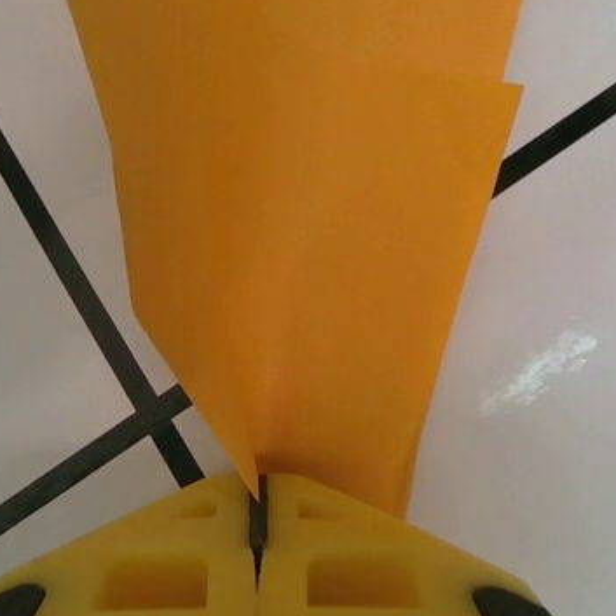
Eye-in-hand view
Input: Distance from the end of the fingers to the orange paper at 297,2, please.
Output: 3.0 in
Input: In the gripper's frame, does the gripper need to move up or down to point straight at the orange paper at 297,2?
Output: up
